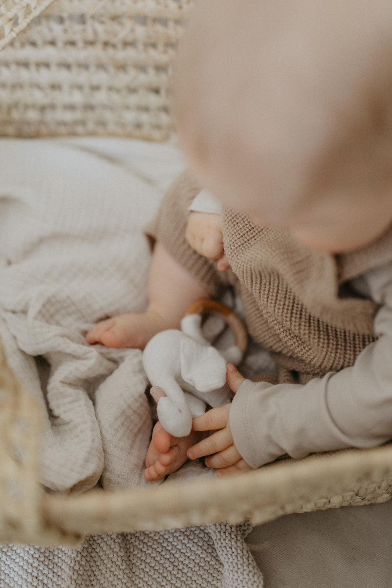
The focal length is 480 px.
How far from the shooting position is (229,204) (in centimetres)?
39

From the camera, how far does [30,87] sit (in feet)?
2.86

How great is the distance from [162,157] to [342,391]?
1.93ft

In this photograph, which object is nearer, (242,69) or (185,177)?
(242,69)

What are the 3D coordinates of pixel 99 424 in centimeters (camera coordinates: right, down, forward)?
(-12, 16, 58)

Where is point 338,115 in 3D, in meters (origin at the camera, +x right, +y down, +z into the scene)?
(0.09, -0.12, 0.32)

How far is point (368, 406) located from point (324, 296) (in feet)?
0.36

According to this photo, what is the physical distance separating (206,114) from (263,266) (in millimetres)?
209

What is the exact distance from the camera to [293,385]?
54cm

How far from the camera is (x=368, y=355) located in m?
0.49

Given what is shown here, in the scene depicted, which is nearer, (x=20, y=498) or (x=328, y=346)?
(x=20, y=498)

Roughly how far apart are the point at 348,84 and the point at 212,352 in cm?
37

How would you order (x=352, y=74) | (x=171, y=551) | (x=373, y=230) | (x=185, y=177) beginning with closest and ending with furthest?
(x=352, y=74), (x=373, y=230), (x=171, y=551), (x=185, y=177)

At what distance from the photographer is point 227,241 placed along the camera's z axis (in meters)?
0.55

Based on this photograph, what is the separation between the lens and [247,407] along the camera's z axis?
514 mm

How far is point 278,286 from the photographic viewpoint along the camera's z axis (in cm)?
54

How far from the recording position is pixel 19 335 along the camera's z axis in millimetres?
608

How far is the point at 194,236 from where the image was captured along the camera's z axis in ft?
2.03

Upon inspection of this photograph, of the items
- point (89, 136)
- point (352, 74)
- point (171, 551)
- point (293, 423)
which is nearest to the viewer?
point (352, 74)

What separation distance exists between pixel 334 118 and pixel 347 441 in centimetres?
30

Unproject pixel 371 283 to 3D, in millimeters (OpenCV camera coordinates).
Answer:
(172, -10, 469)

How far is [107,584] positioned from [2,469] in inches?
10.4

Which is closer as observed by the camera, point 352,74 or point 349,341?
point 352,74
